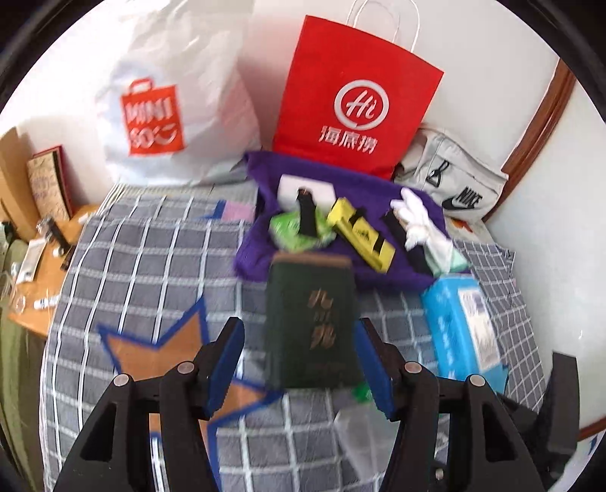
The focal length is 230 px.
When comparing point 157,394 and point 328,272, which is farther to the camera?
point 328,272

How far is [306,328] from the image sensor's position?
17.7cm

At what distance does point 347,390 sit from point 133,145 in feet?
1.260

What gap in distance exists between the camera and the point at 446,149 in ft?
1.148

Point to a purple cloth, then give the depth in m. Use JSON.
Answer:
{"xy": [371, 189], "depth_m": 0.393}

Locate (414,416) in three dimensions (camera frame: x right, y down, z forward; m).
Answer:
(0.034, 0.045, 0.051)

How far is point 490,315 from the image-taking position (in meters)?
0.314

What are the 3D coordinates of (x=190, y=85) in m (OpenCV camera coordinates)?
(-0.111, -0.182, 0.167)

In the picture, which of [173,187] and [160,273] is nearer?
[160,273]

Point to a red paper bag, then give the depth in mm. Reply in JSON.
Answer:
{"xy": [352, 95], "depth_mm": 266}

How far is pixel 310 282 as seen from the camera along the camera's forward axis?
20.2 centimetres

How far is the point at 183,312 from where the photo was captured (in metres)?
0.216

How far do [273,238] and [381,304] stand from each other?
0.520 feet

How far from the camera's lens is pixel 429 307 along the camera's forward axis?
280 millimetres

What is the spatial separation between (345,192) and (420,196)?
165mm

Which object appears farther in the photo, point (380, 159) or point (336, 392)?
point (380, 159)

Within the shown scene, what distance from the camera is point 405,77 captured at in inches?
9.18

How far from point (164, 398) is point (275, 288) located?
14.3 cm

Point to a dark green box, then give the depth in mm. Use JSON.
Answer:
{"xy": [311, 322], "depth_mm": 181}

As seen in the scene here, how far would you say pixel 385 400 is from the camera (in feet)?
0.219
